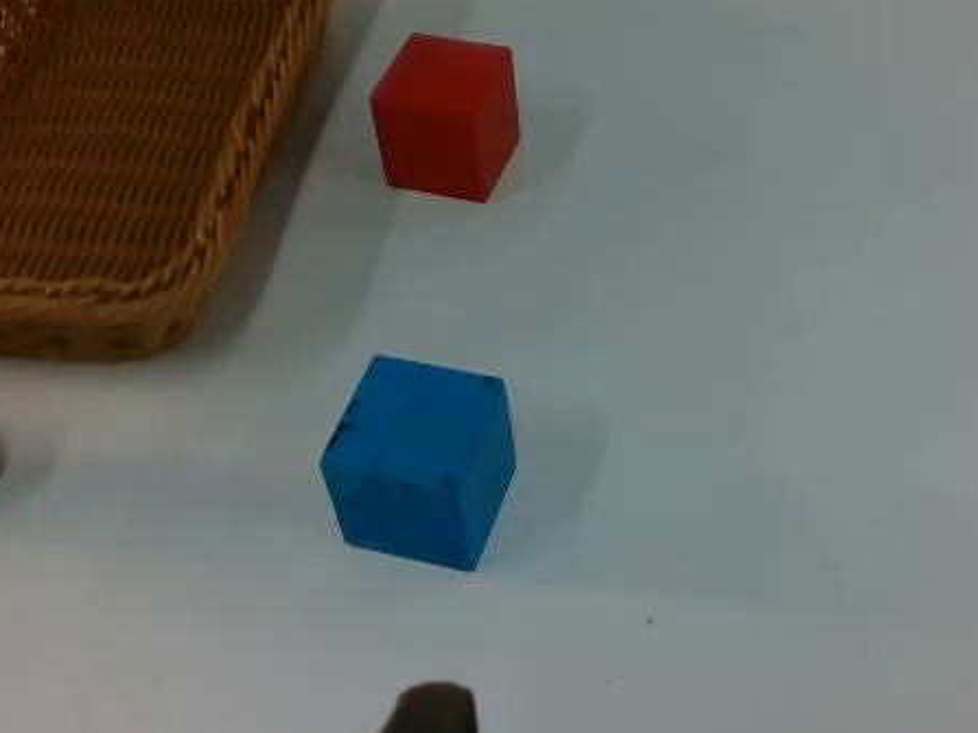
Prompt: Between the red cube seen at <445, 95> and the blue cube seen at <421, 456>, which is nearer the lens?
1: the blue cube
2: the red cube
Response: 1

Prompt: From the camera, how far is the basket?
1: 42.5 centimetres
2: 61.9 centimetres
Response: 2

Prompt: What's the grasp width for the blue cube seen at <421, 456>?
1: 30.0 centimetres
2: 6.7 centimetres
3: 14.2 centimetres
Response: 2

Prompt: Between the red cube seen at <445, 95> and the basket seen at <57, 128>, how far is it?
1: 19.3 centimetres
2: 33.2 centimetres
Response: 1

